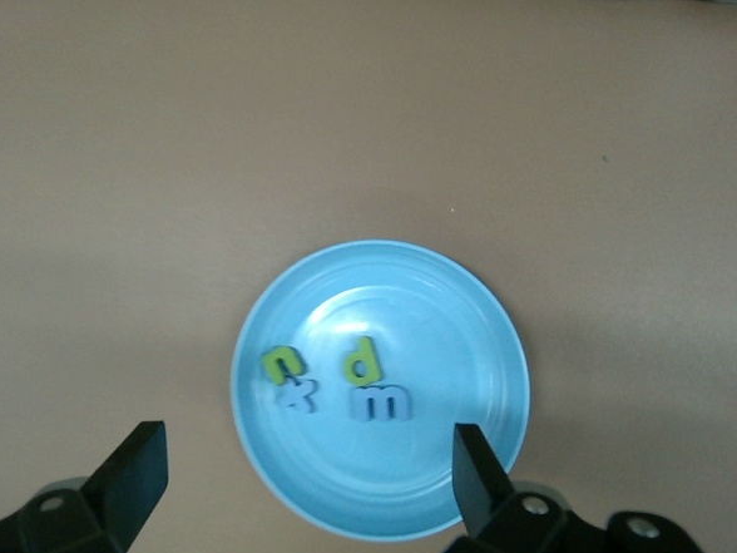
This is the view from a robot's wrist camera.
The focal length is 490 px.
Is the small green letter at 362,376 leftward or rightward of the gripper? right
right shift needed to reach the blue plate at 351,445? Yes or no? yes
camera to the small green letter at 362,376 distance pls 34.2cm
how far ahead of the gripper tips is the blue plate along its axis 17.0cm
